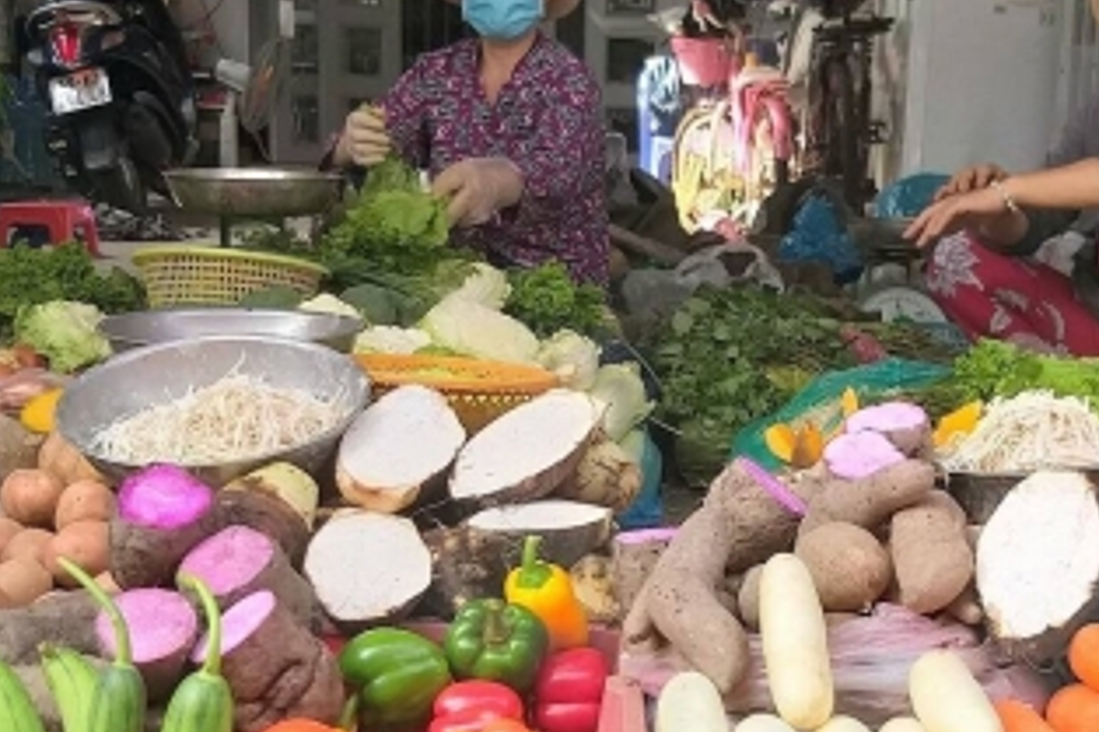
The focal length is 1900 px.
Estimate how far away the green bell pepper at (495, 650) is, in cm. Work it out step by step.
Endpoints: (442, 643), (548, 643)
True span ≈ 16.9 cm
Apparent span = 548 - 442 = 106 px
Depth = focal length * true span / apparent span = 1900 * 16.9 / 106 = 302.9 cm
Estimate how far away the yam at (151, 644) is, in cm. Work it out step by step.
Endpoints: (156, 587), (156, 702)
True span ≈ 17.0 cm
Apparent span = 702 - 587 = 115 px
Depth = focal length * true span / apparent span = 1900 * 17.0 / 115 = 280.9 cm
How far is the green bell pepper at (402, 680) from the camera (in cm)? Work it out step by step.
Endpoints: (343, 677), (452, 677)
True span ≈ 16.9 cm
Apparent span = 452 - 343 = 109 px
Depth = focal length * true span / apparent span = 1900 * 16.9 / 109 = 294.6 cm
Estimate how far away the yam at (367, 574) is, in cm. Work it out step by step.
Endpoints: (302, 568), (433, 567)
True span ≈ 22.6 cm
Apparent span = sqrt((433 - 302)^2 + (568 - 567)^2) = 131 px
Depth = focal length * true span / apparent span = 1900 * 22.6 / 131 = 327.8 cm
